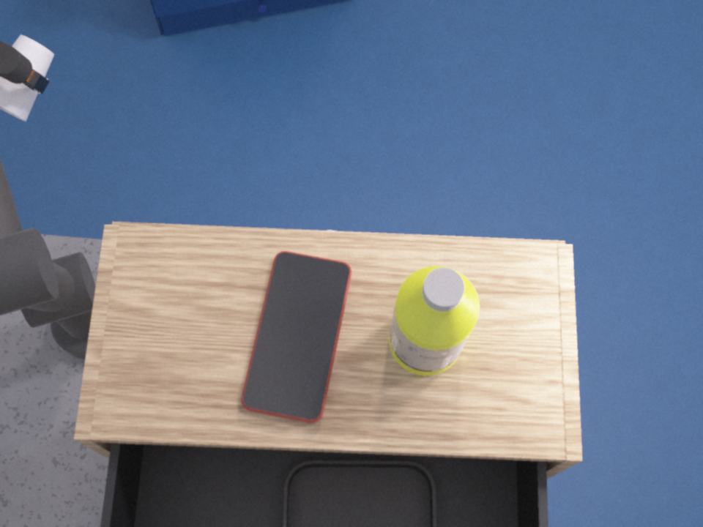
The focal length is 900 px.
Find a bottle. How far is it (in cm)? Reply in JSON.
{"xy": [432, 320], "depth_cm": 67.9}
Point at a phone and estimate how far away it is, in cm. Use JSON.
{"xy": [296, 337], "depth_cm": 79.2}
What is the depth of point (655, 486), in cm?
221.0
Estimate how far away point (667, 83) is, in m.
2.60
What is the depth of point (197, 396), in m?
0.78
